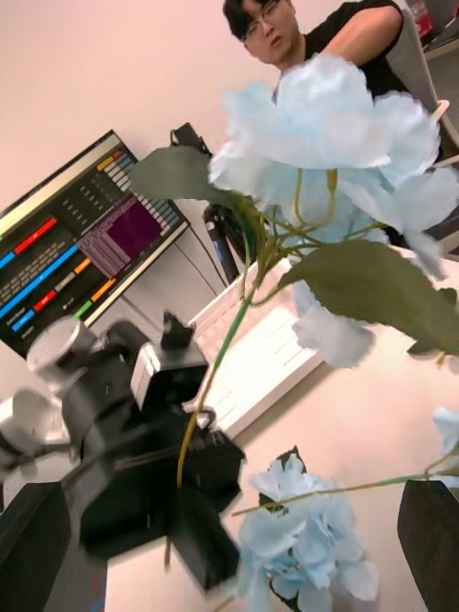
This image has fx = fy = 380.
Q: What's the straight distance from the surface at 171,122 over to the surface at 315,456 (centimeters)? Leave out the unit.
A: 190
Q: I need to know if the surface at 101,75 is closer than 70 cm to the camera. Yes or no?
A: No.
Q: Which is further off, the surface at 183,366 or the surface at 43,103?
A: surface at 43,103
Q: Report the depth value at the surface at 315,456. (in centimeters) Leave out the unit.
A: 48
Q: The surface at 171,122 is how far from the camera (centimeters)? Leave out the unit.
A: 194
Q: Is the surface at 44,125 in excess of 400 cm from the lens? Yes or no?
A: No.
Q: depth of the surface at 437,369
(in centimeters) Leave out the unit.
A: 45
